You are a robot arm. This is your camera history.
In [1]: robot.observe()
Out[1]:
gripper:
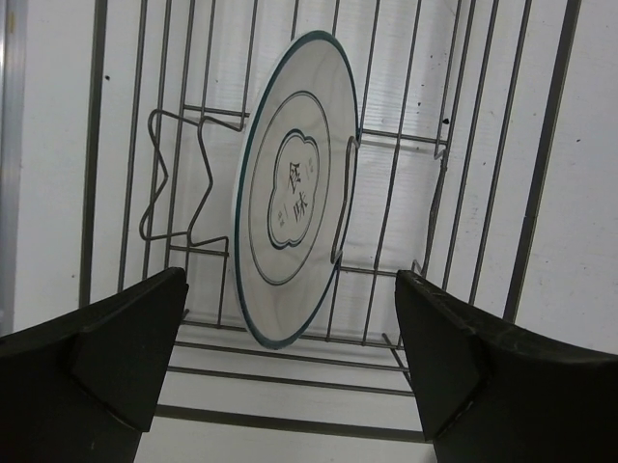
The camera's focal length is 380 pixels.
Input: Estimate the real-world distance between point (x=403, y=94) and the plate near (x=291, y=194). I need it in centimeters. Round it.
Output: approximately 15 cm
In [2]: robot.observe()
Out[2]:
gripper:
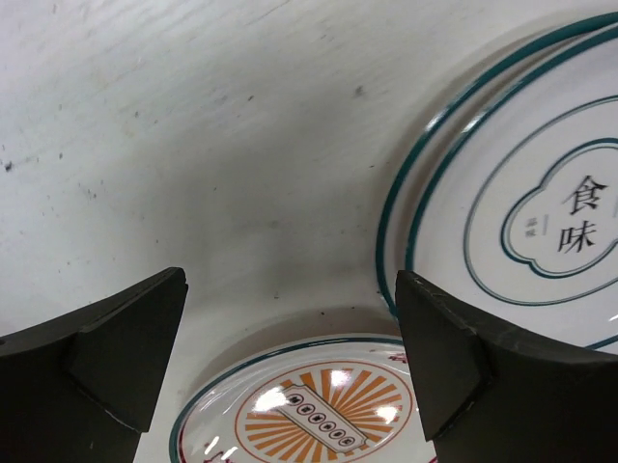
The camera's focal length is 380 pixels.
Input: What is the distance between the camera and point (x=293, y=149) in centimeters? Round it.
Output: approximately 16 cm
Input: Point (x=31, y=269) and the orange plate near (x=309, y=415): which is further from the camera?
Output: the orange plate near (x=309, y=415)
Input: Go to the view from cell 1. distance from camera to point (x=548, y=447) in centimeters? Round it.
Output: approximately 6 cm
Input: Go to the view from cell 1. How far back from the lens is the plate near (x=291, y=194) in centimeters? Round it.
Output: approximately 22 cm
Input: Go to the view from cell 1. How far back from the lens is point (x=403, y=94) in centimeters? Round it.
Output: approximately 31 cm
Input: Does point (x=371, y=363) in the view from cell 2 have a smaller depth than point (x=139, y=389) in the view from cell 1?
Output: no
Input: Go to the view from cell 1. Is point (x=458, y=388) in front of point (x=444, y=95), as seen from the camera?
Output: yes
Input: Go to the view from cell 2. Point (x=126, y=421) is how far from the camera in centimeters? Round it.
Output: approximately 10 cm
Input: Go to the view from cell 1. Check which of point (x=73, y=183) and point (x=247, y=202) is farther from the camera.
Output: point (x=73, y=183)
